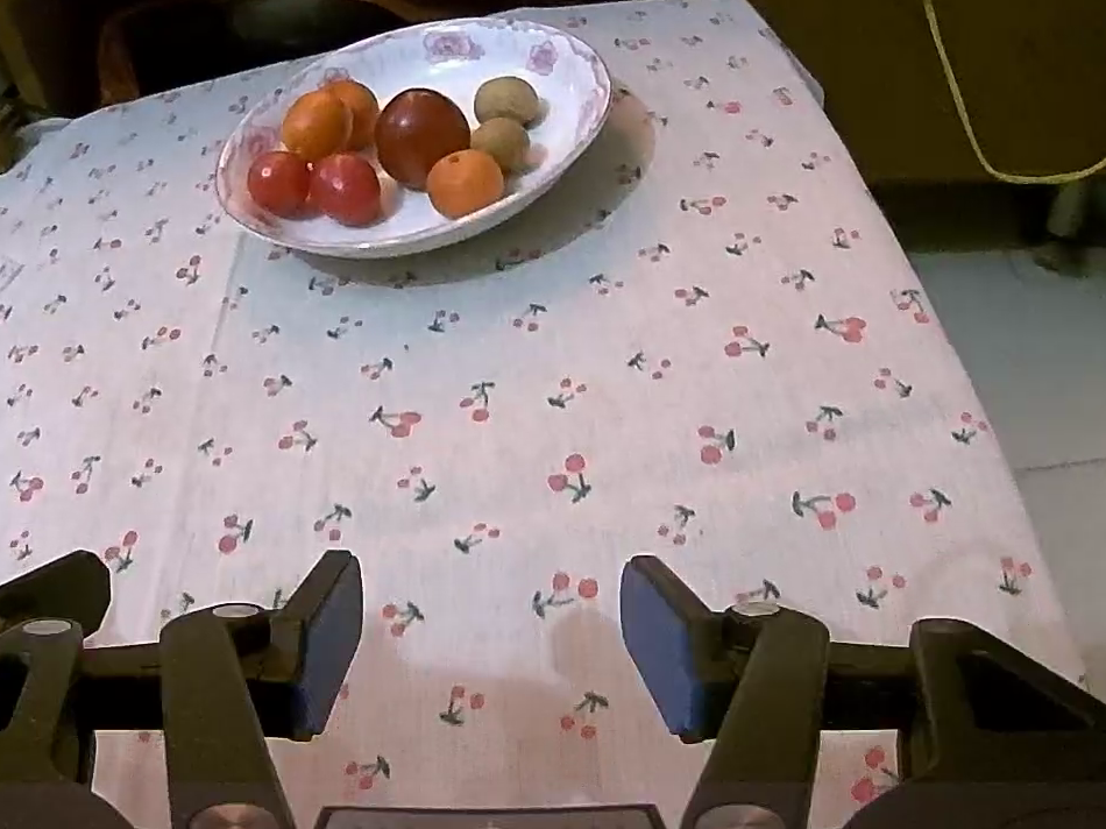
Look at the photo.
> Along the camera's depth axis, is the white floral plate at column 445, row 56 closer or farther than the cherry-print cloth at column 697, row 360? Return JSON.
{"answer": "farther"}
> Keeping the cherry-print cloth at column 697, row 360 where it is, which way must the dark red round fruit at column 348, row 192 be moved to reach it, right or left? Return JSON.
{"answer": "right"}
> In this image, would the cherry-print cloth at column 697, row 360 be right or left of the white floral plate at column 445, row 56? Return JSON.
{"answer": "right"}
